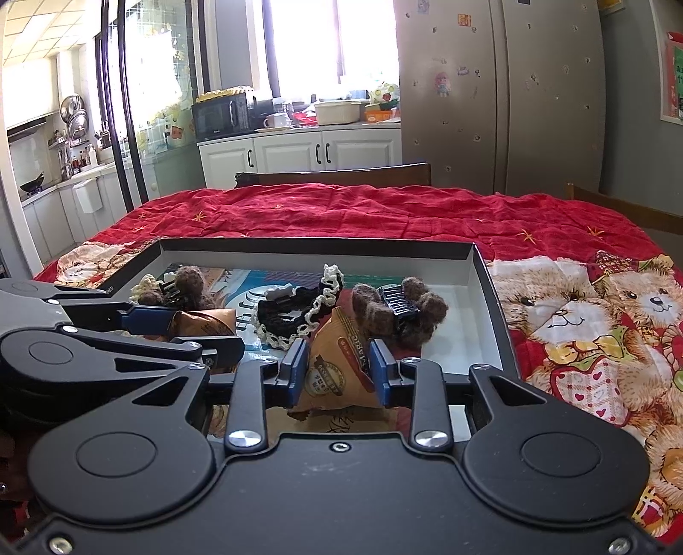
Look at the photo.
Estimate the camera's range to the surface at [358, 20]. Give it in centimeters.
162cm
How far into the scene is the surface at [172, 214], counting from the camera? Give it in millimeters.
492mm
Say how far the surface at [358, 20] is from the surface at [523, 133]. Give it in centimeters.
138cm
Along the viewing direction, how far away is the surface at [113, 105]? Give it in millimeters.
1283mm
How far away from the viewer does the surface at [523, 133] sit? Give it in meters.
1.03m
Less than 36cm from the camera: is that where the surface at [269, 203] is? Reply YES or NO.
NO
